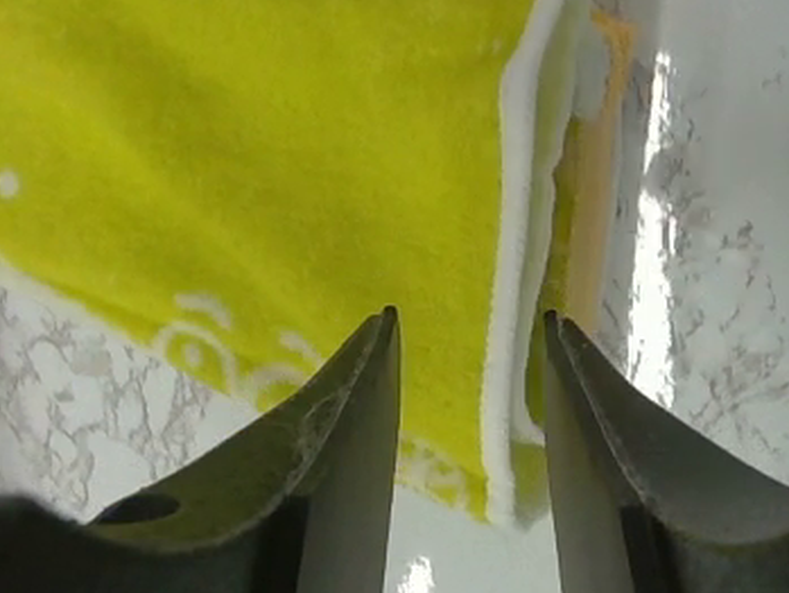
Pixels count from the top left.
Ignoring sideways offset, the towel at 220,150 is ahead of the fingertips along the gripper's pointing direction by 7.4 cm.
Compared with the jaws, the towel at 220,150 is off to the left.
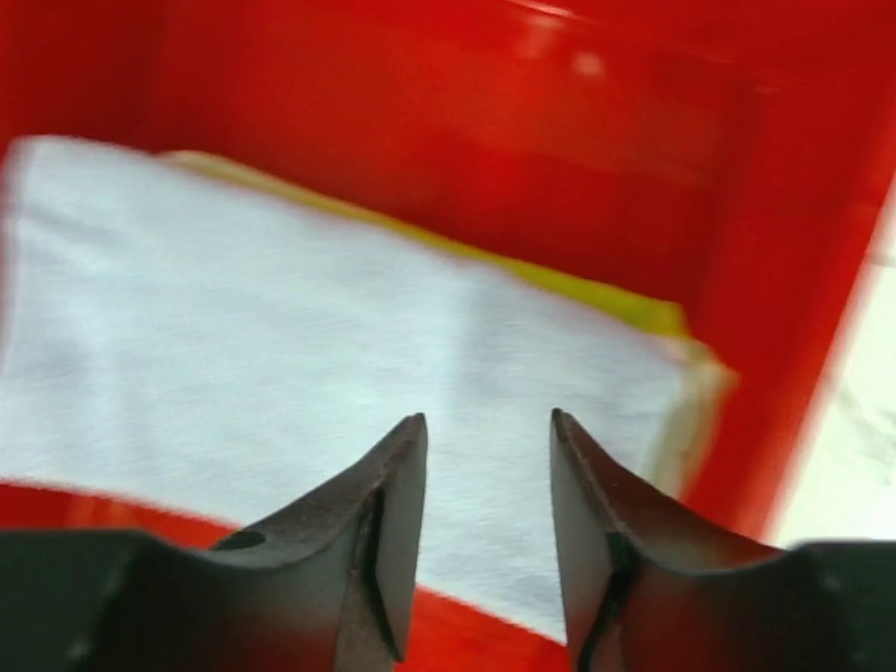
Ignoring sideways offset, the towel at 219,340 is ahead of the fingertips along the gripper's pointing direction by 5.8 cm.
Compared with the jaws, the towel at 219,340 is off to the left.
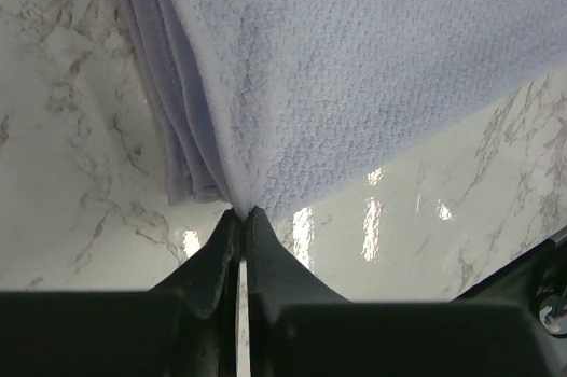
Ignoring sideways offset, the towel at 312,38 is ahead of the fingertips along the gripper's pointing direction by 5.1 cm.
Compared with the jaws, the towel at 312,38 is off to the right.
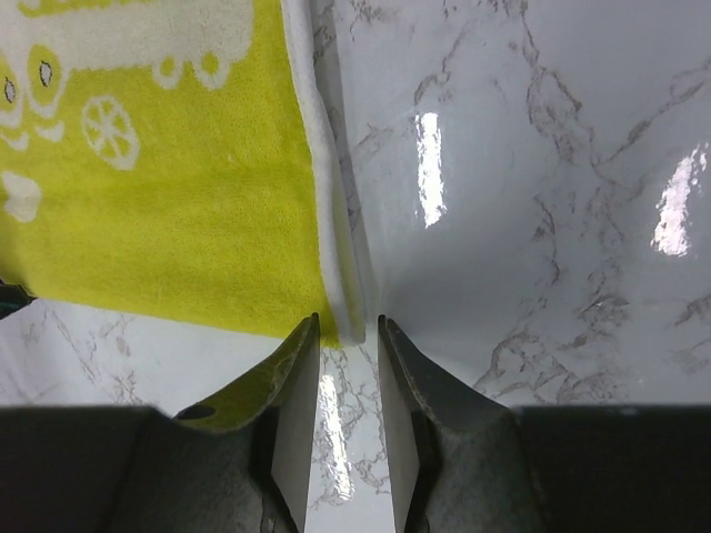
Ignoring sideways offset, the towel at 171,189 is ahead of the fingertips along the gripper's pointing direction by 5.6 cm.
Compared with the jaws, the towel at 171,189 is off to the left.
